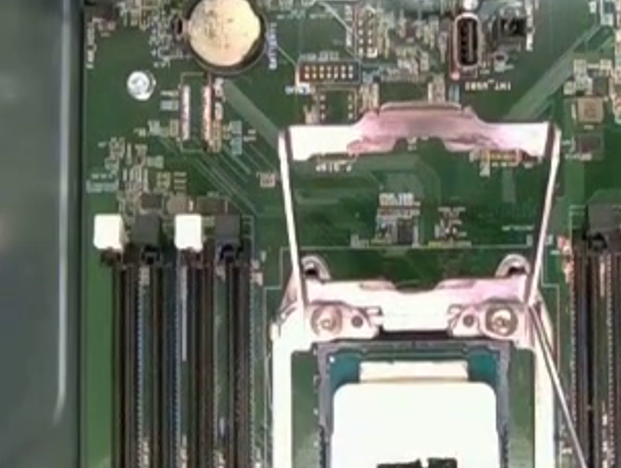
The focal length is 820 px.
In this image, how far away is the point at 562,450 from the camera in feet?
0.718

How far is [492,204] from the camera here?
0.220 metres

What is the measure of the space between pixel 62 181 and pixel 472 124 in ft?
0.362

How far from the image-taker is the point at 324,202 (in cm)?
22.3

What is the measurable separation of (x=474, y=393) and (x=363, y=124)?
0.250 ft

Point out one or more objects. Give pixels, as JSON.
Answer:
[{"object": "cpu cover", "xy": [417, 126]}]

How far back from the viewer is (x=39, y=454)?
0.693 feet

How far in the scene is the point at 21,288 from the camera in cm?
20.0

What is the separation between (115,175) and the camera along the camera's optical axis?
0.747 feet

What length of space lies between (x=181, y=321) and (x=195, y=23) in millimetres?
80

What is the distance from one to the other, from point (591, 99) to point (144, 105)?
0.403 ft

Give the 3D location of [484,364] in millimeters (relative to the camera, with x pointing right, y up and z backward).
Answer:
(46, -34, -216)

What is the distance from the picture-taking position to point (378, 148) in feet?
0.705

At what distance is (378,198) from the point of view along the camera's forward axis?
222 mm

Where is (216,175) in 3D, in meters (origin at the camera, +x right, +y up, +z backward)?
(-0.025, 0.016, -0.225)
